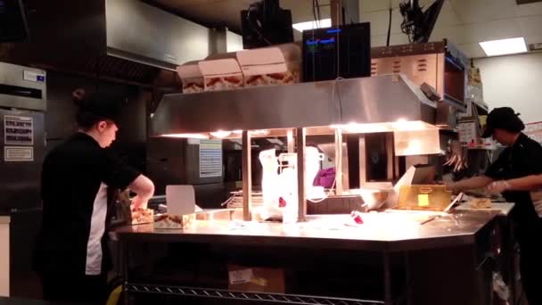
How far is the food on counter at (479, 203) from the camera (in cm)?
327.7
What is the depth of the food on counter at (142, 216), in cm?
222.7
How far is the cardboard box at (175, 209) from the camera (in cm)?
211.1
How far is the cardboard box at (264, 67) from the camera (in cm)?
222.7
